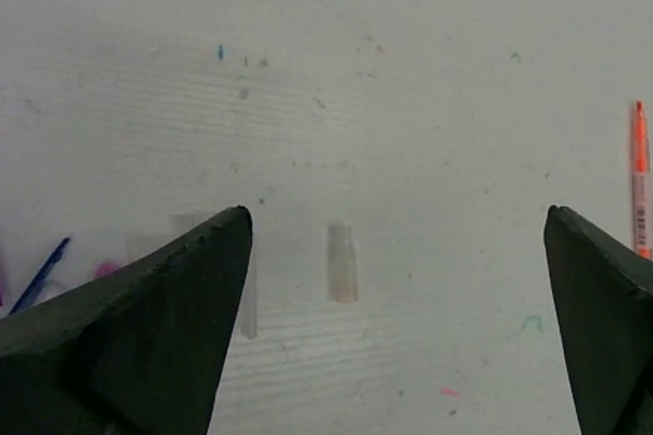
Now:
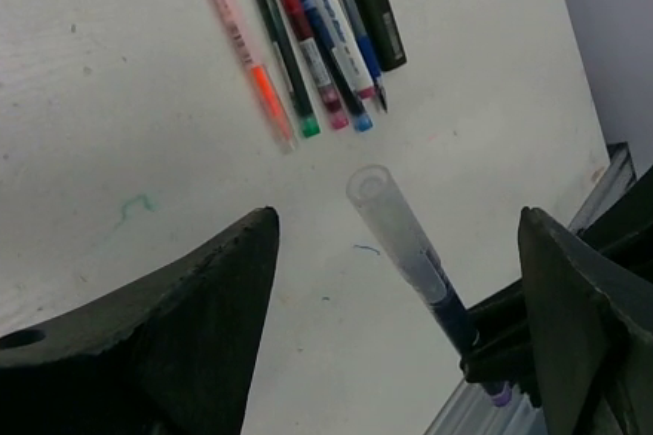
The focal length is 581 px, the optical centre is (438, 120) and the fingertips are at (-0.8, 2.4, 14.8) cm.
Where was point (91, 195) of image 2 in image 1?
[513, 301]
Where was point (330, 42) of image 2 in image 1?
out of view
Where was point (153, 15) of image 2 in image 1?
[594, 182]
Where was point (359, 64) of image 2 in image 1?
out of view
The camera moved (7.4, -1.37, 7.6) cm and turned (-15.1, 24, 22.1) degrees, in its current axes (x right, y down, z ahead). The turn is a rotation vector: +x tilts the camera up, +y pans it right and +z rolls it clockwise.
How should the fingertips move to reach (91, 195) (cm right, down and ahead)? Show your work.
Same point in image 1: (513, 301)
Lens distortion: small
Without the rotation = (513, 301) rotated by (15.1, -24, -22.1) degrees = (304, 152)
Shift in x = 304 − 91 = 213 px
Pixels from centre = 304 − 438 = -134 px
Depth = (focal length × move right − pixels from centre × move ahead) ÷ shift = (581 × 7.4 − (-134) × 7.6) ÷ 213 = (4299.4 − (-1018.4)) ÷ 213 = 5317.8 ÷ 213 = 25.0 cm
Right of the camera ≈ -15.1 cm
Down from the camera ≈ 3.3 cm
From the fingertips = (right, down, depth) − fingertips = (-15.1, 3.3, 25.0) − (-0.8, 2.4, 14.8) = (-14.3, 0.9, 10.2) cm
Between the fingers? no
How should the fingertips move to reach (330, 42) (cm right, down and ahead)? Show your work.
Same point in image 1: out of view, so can't triangulate
Depth by eye ≈ 36.0 cm
Right of the camera = (x − centre x) × depth ÷ focal length = (330 − 438) × 36.0 ÷ 581 = -6.7 cm
Down from the camera = (y − centre y) × depth ÷ focal length = (42 − 120) × 36.0 ÷ 581 = -4.8 cm
From the fingertips = (right, down, depth) − fingertips = (-6.7, -4.8, 36.0) − (-0.8, 2.4, 14.8) = (-5.9, -7.2, 21.2) cm
Between the fingers? no
